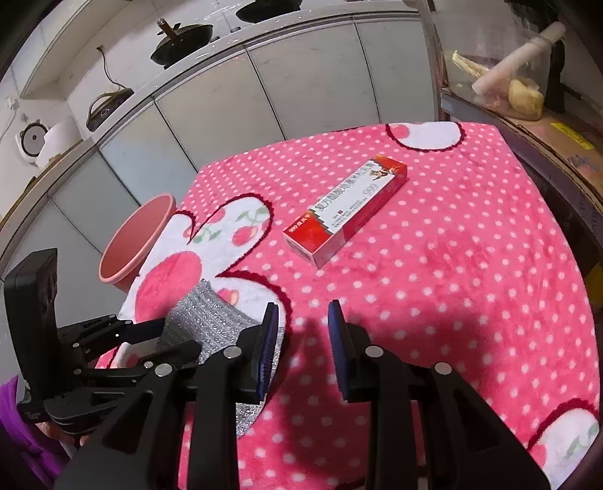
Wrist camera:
Taking the point at (388, 370) as the closer one, how much farther is the point at (368, 62)? Use cm. Tell me briefly.
Around 55.4 centimetres, I think.
What's the z-distance of the point at (398, 200) from the camera? Use cm. Tell me briefly.
I'd say 21.1 centimetres.
Which is further off, the point at (225, 93) or the point at (417, 152)? Tell me briefly.
The point at (225, 93) is further away.
I need to know which is nearer the camera, the point at (300, 69) or the point at (392, 201). Tell me briefly.
The point at (392, 201) is the nearer one.
what's the real distance the point at (392, 201) to the point at (388, 370)
Use cm. Tell me briefly.
Around 18.1 centimetres, point to point.
